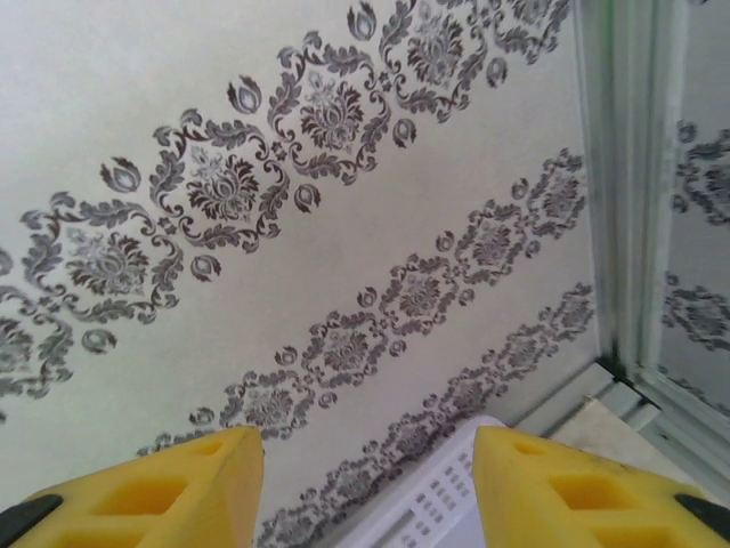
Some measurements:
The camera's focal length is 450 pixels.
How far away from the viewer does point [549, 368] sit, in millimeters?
420 mm
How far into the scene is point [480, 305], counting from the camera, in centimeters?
32.6 cm
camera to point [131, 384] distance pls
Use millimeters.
228 mm
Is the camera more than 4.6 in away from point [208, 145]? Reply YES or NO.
YES
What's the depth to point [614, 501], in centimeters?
6.7 cm
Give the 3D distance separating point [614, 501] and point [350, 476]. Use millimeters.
320 mm
